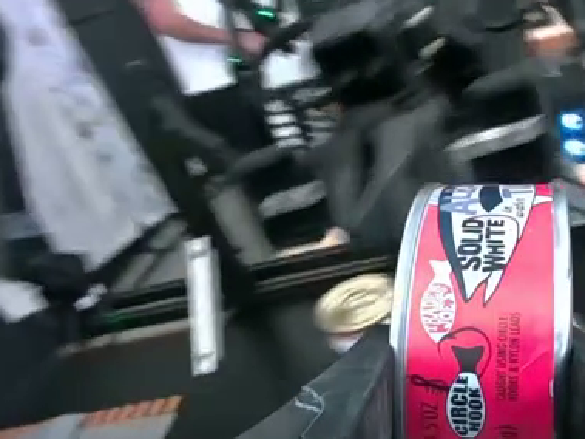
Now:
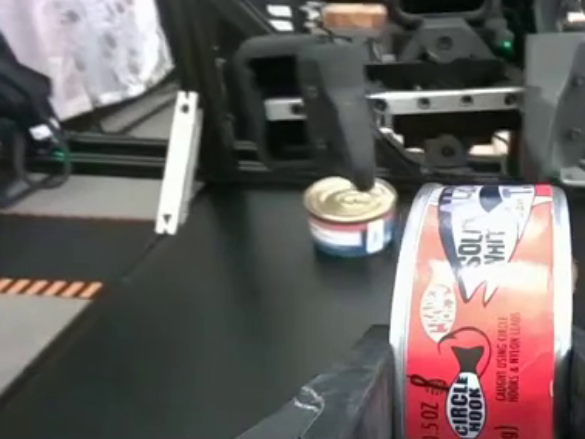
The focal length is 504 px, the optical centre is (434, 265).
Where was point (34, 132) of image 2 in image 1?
[80, 303]
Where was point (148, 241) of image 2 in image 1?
[194, 384]
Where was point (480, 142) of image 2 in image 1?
hidden
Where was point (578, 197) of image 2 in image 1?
[579, 233]
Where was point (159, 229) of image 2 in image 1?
[201, 368]
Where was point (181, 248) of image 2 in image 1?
[226, 379]
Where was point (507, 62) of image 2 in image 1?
hidden
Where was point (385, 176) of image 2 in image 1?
[390, 264]
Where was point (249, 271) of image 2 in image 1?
[284, 393]
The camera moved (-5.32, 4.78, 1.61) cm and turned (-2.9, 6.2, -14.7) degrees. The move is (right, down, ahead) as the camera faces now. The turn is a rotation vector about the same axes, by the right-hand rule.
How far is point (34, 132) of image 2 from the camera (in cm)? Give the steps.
Same point in image 1: (80, 303)
Lens distortion: too large to triangulate
Depth ≈ 59.1 cm
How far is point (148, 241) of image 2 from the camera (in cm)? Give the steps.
Same point in image 1: (194, 384)
Lens distortion: small
With the camera's turn undone = (194, 384) rotated by (2.9, -6.2, 14.7) degrees = (105, 289)
Parallax in y = 289 - 241 = 48 px
Pixels from centre = 289 - 265 = 24 px
Depth = (focal length * move down - pixels from centre * move ahead) / parallax = (504 * 4.78 - 24 * 1.61) / 48 = (2409.12 - 38.64) / 48 = 2370.48 / 48 = 49.4 cm
